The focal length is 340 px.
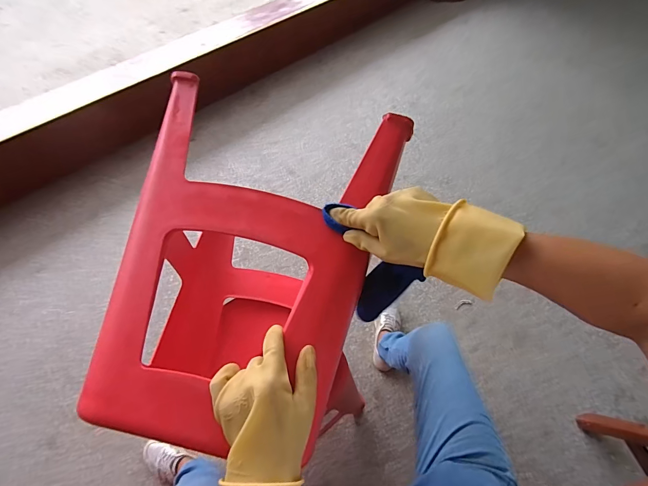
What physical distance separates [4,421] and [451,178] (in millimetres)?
1932

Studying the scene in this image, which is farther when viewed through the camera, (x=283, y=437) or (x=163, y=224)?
(x=163, y=224)

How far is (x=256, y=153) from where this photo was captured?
5.437 ft

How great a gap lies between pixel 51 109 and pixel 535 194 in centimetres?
231.9

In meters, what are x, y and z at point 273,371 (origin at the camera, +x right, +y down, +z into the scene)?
(-0.050, 0.128, 0.337)

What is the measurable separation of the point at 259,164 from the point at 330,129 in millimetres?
410

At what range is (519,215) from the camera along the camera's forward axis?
5.340ft

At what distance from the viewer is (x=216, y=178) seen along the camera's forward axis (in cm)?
162.2

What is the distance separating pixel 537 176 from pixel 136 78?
2046mm

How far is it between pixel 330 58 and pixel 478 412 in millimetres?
2166

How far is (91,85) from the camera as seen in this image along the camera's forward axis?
1.619 metres

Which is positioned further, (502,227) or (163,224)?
(163,224)

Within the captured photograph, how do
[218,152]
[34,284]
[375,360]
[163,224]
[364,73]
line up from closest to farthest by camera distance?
1. [163,224]
2. [375,360]
3. [34,284]
4. [218,152]
5. [364,73]

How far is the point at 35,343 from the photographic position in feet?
3.921

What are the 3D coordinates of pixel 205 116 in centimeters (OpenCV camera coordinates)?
(-61.1, -65.1, 174.6)

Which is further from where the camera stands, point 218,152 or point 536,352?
point 218,152

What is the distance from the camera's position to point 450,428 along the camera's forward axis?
0.613m

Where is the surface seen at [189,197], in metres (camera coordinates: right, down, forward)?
(-0.171, -0.058, 0.430)

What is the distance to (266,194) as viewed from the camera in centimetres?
44.1

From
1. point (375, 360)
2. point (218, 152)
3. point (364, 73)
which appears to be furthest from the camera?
point (364, 73)

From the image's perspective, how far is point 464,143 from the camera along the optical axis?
168.8 centimetres

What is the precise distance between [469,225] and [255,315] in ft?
1.705

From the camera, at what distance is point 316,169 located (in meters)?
1.604
